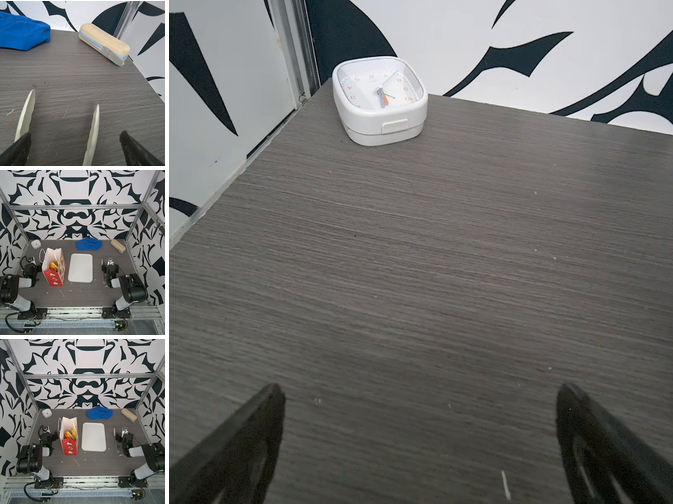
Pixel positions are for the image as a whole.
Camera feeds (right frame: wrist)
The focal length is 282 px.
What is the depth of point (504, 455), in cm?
14.1
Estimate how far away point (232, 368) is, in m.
0.159
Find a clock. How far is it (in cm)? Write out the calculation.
Location: (379, 102)
Edges: (336, 106), (427, 93)
Size in pixels = √((427 − 336)² + (106 − 93)²) = 92 px
Real size ≈ 9.4 cm
Depth = focal length × real size / size in pixels = 282 × 9.4 / 92 = 28.8 cm
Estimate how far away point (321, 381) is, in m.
0.157
